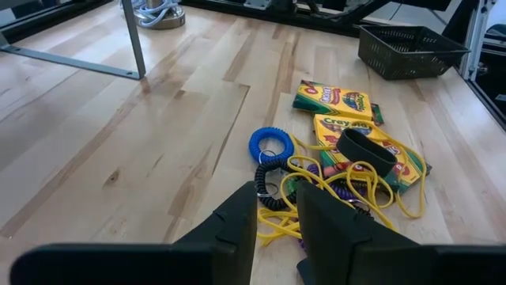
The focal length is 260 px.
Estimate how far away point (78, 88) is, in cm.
31.8
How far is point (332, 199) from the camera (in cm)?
8.5
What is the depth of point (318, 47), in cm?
49.3
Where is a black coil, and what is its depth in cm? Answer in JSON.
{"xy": [274, 204], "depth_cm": 21.9}
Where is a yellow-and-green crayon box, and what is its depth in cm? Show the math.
Location: (324, 99)
Edges: (297, 94), (372, 110)
Apparent size = √((372 − 297)² + (110 − 94)²) = 77 px
Real size ≈ 9.6 cm
Depth = focal length × real size / apparent size = 260 × 9.6 / 77 = 32.4 cm
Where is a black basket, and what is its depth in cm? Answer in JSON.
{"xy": [392, 58], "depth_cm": 40.1}
